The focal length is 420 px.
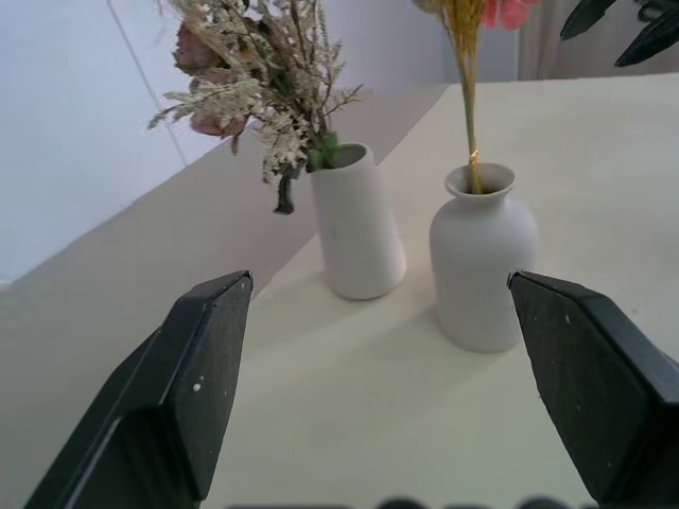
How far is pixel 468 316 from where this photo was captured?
313 millimetres

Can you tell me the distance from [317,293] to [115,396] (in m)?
0.378

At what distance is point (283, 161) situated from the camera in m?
0.286

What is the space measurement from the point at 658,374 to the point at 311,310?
36.9 cm

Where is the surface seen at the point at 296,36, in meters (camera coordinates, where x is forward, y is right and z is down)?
(0.259, -0.026, -0.137)

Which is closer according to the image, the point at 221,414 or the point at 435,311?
the point at 221,414

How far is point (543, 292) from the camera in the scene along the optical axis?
0.285 feet

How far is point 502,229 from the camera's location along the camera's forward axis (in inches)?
10.78

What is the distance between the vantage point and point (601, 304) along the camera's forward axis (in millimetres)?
74

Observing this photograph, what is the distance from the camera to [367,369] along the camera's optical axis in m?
0.350

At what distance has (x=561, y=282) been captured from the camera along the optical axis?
86 mm

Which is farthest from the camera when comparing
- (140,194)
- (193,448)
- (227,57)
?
(140,194)

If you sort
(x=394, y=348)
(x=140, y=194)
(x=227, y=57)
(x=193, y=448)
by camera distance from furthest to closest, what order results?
(x=140, y=194) > (x=394, y=348) > (x=227, y=57) > (x=193, y=448)

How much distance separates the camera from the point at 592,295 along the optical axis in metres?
0.076

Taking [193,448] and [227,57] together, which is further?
[227,57]

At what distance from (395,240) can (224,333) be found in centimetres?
33.4

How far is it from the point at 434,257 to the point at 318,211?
11.5 centimetres

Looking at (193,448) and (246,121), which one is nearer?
(193,448)

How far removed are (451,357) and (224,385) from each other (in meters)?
0.288

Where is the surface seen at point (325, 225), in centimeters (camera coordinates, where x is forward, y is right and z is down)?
(37.2, -1.1, -2.8)

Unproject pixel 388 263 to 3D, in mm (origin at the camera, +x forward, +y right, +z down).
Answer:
(400, 48, 6)

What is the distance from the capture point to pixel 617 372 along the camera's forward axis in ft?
0.212

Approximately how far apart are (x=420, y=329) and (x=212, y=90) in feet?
0.826
